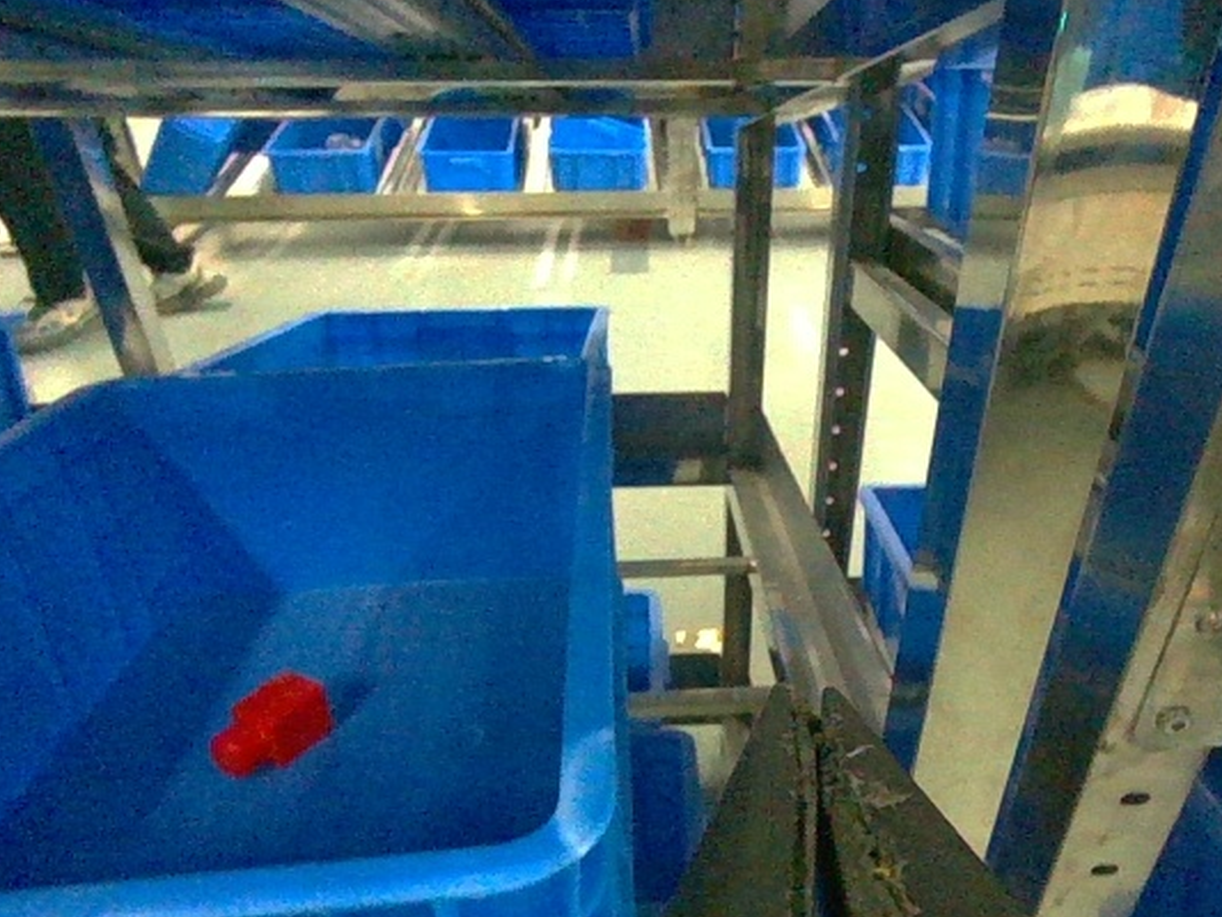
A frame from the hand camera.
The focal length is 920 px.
width of the small glossy red plastic block in scene	4 centimetres
the small glossy red plastic block depth (from camera)	50 centimetres
